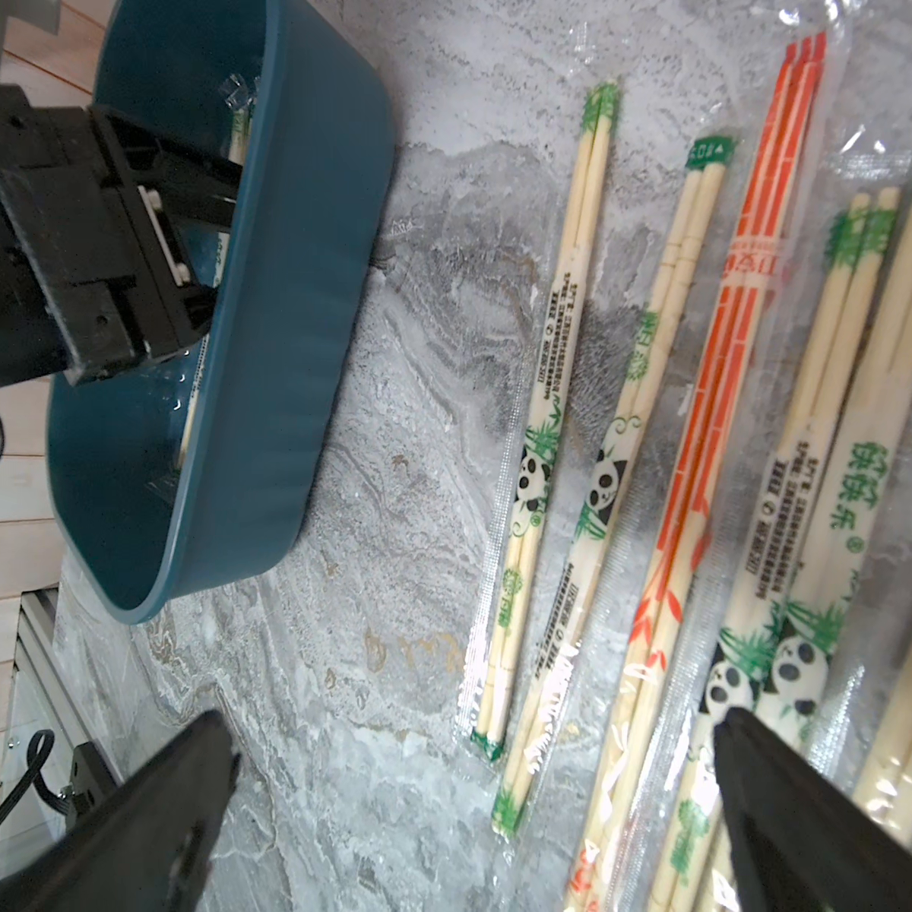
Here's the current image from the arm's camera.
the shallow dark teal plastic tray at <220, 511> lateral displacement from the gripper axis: left by 99mm
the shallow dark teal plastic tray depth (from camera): 192mm
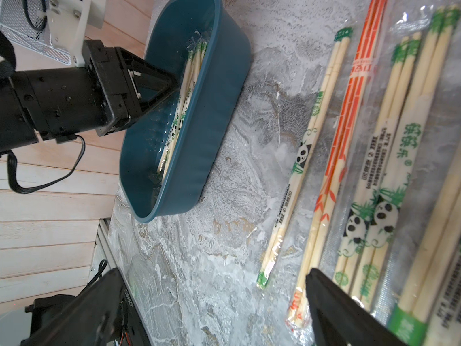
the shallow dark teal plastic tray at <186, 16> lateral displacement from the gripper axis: left by 40mm
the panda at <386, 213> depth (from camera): 115mm
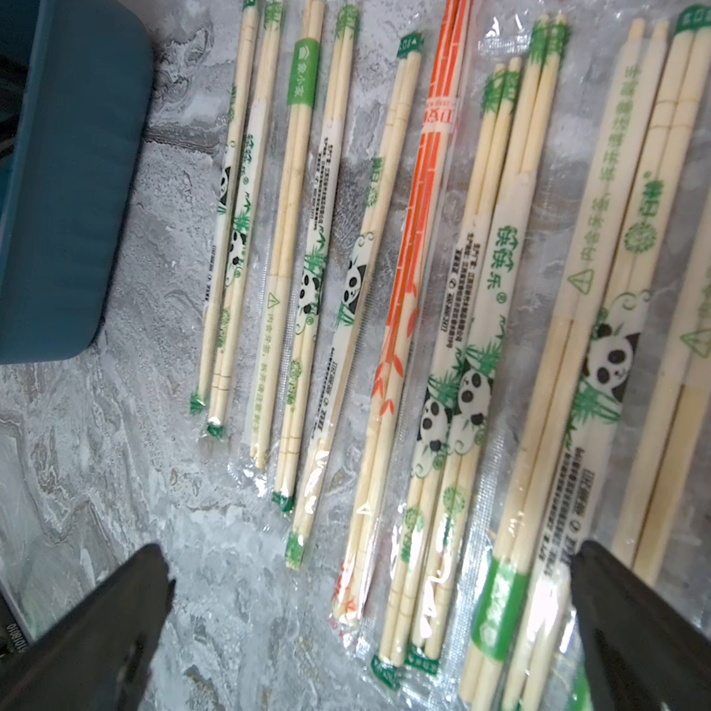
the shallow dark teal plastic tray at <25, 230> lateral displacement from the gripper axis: left by 195mm
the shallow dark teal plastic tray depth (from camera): 233mm
